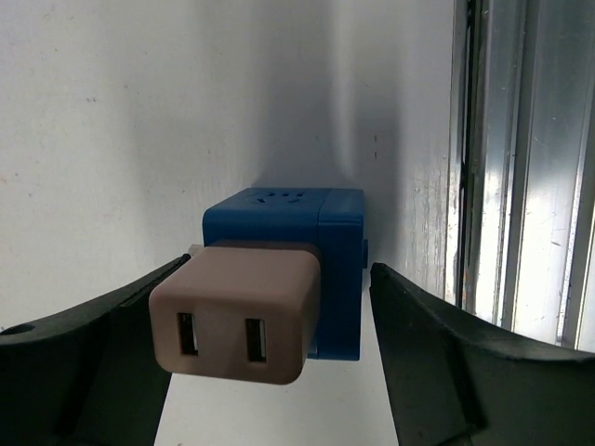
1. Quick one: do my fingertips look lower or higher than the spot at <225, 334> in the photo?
higher
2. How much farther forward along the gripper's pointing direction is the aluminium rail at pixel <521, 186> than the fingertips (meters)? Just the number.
0.04
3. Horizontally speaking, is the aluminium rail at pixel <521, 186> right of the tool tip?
yep
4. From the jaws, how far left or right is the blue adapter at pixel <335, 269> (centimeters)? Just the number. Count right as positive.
2
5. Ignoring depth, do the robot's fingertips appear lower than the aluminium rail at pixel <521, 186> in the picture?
yep
